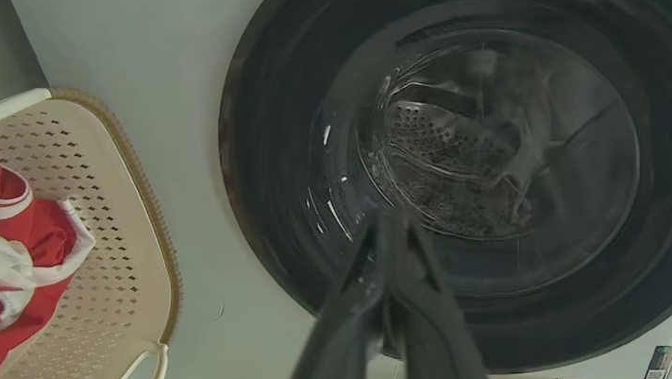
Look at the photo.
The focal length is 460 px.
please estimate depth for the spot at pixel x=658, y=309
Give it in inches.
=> Approx. 16.5 inches.
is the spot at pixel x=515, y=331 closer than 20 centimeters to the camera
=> Nope.
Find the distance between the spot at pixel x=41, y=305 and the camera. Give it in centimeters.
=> Approx. 46.8 centimeters.
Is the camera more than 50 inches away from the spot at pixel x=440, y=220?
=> Nope.
